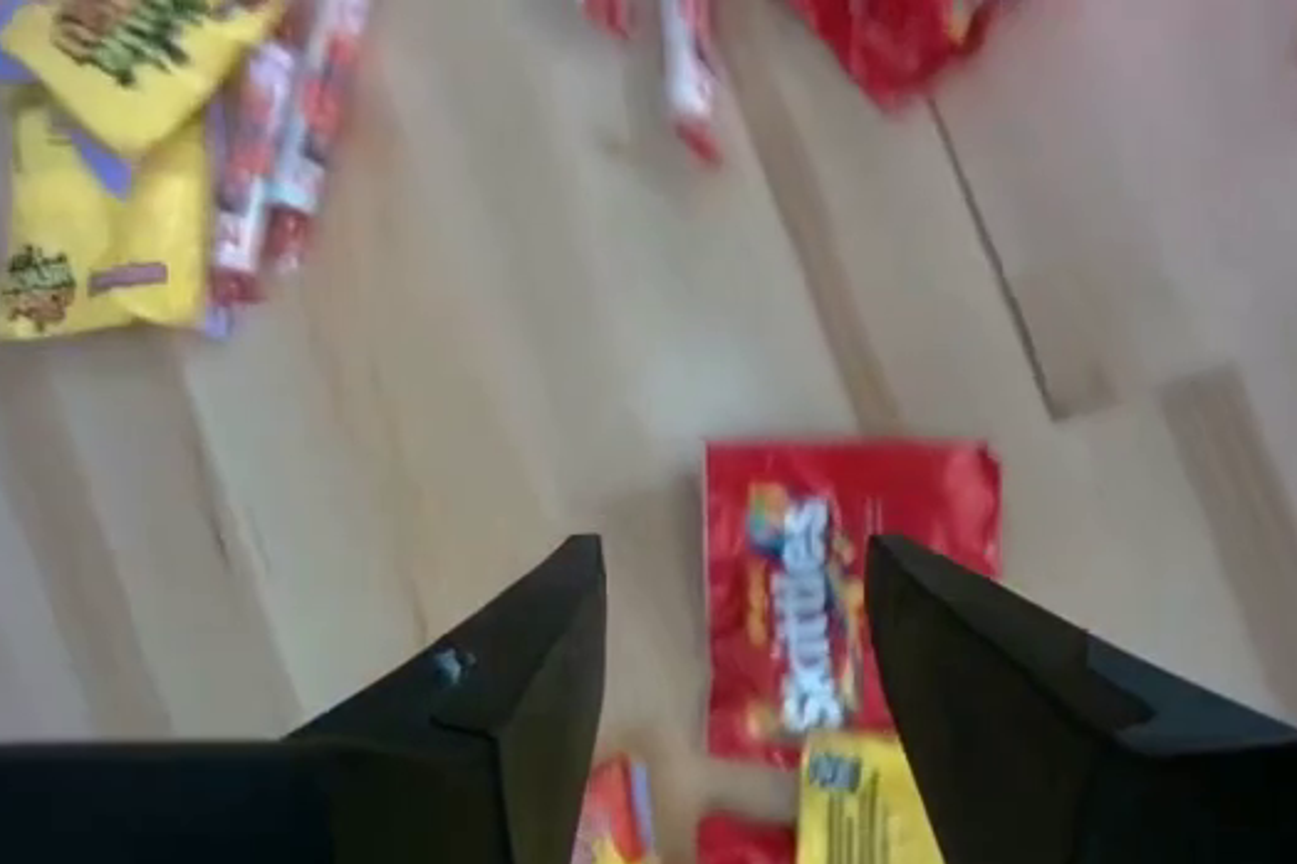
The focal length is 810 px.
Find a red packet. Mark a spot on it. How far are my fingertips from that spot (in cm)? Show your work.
Where the fingertips would meet: pixel (760, 578), depth: about 10.9 cm
Red packet: pixel (803, 496), depth: about 20.3 cm
Ahead = object depth - fingertip depth = 20.3 - 10.9 = 9.4 cm
Right of the fingertips: about 2.0 cm
Down from the fingertips: about -0.5 cm
Straight-line distance = sqrt(ahead^2 + right^2 + down^2) = sqrt(9.4^2 + 2.0^2 + (-0.5)^2) = 9.6 cm
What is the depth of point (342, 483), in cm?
23.0
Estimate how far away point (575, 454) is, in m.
0.218
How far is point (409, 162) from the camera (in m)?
0.224
